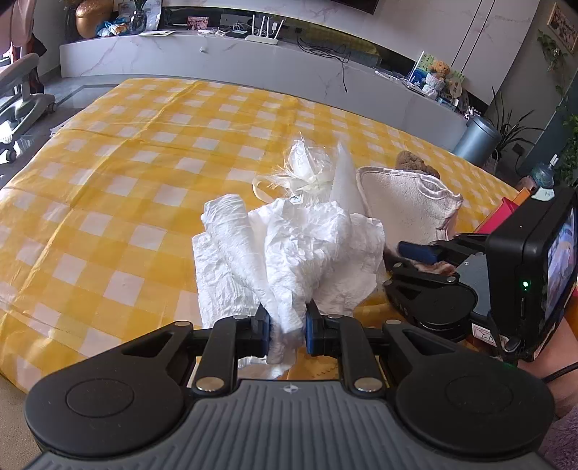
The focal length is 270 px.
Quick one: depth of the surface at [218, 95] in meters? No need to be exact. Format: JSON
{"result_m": 0.42}
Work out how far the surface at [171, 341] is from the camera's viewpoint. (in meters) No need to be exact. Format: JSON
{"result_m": 0.08}
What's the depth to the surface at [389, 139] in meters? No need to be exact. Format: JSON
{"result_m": 0.47}
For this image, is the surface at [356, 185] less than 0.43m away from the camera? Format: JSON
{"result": true}
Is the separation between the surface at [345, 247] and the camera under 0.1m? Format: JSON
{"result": false}
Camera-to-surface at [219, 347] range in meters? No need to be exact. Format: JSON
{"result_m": 0.08}
